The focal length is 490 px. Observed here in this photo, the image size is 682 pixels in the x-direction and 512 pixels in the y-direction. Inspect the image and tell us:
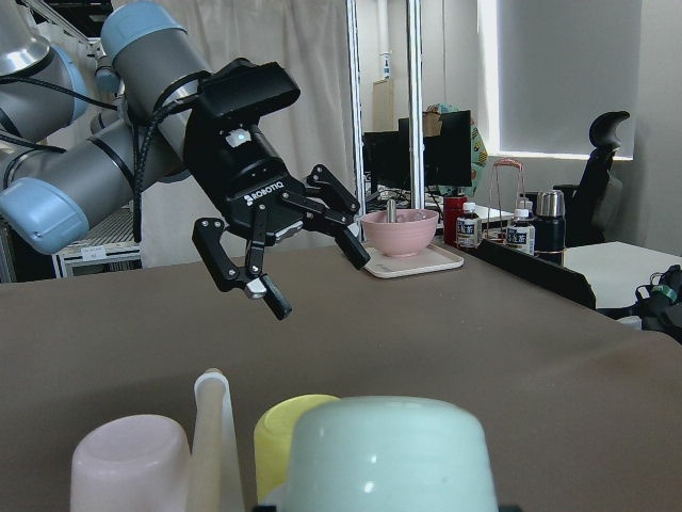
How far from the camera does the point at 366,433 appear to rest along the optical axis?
124 millimetres

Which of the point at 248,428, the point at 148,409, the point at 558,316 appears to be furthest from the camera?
the point at 558,316

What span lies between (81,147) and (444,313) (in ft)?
1.981

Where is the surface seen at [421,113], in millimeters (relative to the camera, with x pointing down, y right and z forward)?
(-393, 221, 1375)

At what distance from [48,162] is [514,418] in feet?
1.785

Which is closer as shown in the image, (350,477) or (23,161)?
(350,477)

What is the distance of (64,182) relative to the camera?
1.527 ft

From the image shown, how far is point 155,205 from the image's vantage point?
183.5cm

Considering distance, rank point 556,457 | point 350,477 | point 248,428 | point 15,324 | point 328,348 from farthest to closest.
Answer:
point 15,324, point 328,348, point 248,428, point 556,457, point 350,477

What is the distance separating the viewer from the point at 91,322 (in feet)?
3.031

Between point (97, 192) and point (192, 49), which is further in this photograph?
point (97, 192)

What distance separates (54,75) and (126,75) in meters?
0.186

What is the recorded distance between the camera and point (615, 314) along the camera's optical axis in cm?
98.7

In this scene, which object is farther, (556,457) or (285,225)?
(556,457)

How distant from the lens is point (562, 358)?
0.659 m

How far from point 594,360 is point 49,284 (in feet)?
3.910

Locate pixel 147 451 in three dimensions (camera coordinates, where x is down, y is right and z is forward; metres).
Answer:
(0.101, -0.100, 0.252)

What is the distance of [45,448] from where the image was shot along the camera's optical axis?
539 millimetres

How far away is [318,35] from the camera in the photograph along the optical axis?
1836 mm

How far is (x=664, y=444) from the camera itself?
1.563 feet

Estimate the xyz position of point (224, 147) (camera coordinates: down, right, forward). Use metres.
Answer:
(-0.083, -0.092, 0.386)

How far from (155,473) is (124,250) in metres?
1.787

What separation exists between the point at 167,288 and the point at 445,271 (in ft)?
2.045
